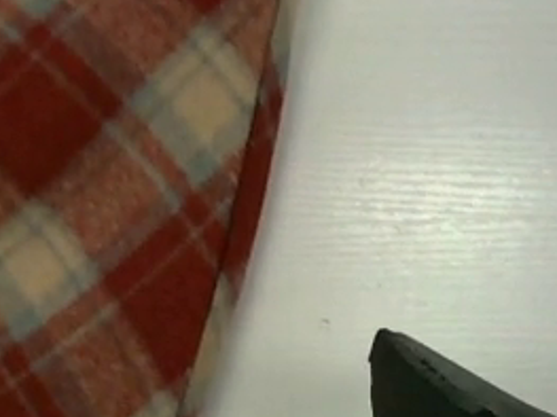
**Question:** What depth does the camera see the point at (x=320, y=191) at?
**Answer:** 0.320 m

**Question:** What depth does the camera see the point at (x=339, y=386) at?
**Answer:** 0.313 m

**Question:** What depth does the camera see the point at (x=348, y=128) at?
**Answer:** 0.322 m

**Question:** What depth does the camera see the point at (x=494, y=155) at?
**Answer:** 0.319 m

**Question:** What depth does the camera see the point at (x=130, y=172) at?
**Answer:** 0.310 m

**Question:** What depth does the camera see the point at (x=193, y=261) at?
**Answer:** 0.306 m

